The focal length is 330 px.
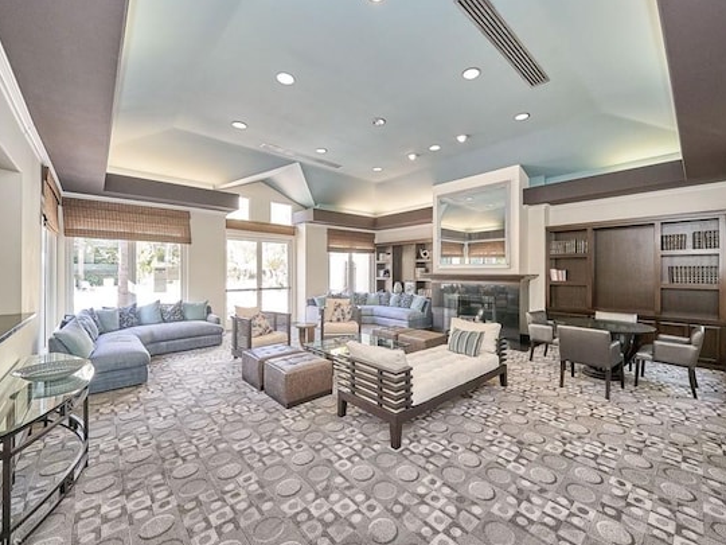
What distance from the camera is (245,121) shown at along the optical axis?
493cm

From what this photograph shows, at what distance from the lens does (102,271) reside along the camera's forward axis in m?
6.18

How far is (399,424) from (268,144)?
508 centimetres

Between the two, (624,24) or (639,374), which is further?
(639,374)

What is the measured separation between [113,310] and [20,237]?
2925 millimetres

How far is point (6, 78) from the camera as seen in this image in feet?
7.54

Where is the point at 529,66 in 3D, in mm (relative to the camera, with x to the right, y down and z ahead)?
(1729, -2125, 3327)

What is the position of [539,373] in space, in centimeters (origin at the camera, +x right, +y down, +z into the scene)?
(240, 136, 435)

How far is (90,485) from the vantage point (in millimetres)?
2237

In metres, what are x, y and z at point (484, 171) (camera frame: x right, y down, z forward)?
(2.41, -1.98, 6.37)

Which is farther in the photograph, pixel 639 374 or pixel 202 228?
pixel 202 228

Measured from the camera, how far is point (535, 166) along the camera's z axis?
5.88 m

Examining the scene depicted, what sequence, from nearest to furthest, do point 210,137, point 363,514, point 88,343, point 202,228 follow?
1. point 363,514
2. point 88,343
3. point 210,137
4. point 202,228

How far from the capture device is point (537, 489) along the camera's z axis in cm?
206

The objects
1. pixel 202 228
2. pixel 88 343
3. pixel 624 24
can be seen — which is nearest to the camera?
pixel 624 24

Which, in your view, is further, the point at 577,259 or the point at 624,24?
the point at 577,259

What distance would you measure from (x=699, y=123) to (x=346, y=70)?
3350 millimetres

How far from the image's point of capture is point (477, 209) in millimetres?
6502

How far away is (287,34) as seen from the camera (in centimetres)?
299

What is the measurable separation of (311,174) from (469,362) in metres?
5.57

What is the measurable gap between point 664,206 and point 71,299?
380 inches

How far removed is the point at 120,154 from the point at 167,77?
3.14 m

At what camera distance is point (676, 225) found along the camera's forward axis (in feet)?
15.7
